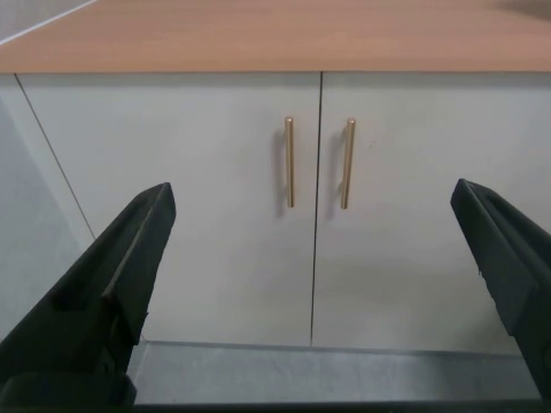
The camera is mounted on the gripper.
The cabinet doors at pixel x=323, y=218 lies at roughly 61.9 centimetres from the camera.
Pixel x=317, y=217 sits 61.8 centimetres from the camera.
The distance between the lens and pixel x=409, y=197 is 57.9 centimetres.
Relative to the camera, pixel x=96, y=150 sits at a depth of 56.0 centimetres.
